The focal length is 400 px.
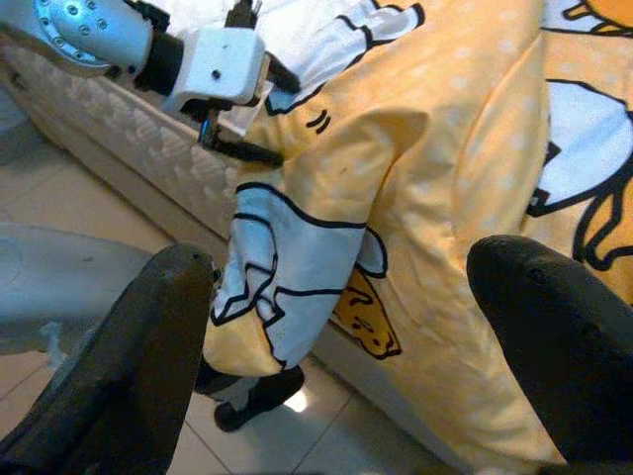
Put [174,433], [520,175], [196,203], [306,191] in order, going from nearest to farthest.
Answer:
[174,433], [520,175], [306,191], [196,203]

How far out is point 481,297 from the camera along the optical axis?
0.099 metres

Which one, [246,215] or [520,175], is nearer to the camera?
[520,175]

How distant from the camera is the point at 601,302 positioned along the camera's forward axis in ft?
0.218

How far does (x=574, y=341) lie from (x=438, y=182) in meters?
0.207

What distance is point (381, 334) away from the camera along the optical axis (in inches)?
14.56

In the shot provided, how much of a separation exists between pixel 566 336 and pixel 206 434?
80.8 centimetres

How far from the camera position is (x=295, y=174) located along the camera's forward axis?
1.034 feet

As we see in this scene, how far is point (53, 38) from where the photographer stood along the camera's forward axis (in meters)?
0.247

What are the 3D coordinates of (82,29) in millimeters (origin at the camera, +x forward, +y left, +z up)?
(250, 148, 129)

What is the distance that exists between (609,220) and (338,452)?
24.39 inches

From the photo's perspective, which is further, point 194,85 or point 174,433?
point 194,85

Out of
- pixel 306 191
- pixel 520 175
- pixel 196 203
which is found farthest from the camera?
pixel 196 203

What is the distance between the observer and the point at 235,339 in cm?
37.3

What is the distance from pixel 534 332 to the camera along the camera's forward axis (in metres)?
0.078

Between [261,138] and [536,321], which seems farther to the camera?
[261,138]

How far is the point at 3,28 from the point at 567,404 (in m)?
0.334

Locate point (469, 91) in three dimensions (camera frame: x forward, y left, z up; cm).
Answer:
(24.8, -9.5, 8.9)

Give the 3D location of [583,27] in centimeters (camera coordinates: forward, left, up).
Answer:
(33.0, -22.2, 17.2)

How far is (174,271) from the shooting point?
8.0 centimetres

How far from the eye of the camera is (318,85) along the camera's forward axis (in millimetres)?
336

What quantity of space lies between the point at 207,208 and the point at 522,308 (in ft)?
1.901

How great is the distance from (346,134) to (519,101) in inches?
4.45
